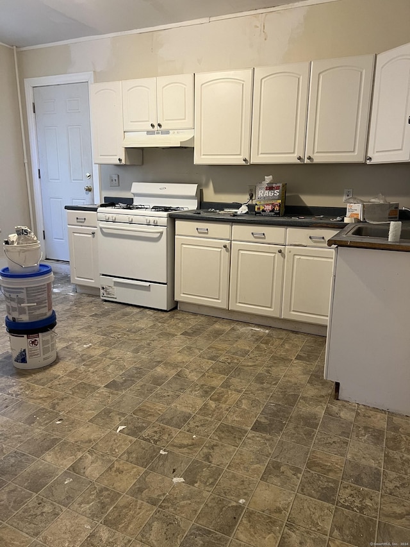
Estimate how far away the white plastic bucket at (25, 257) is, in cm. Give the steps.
Edge pixels: (4, 251), (41, 251)
Real size: about 23.4 cm
Apparent size = 41 - 4 = 37 px
Focal length: about 400 px
Depth = focal length * real size / apparent size = 400 * 23.4 / 37 = 253.0 cm
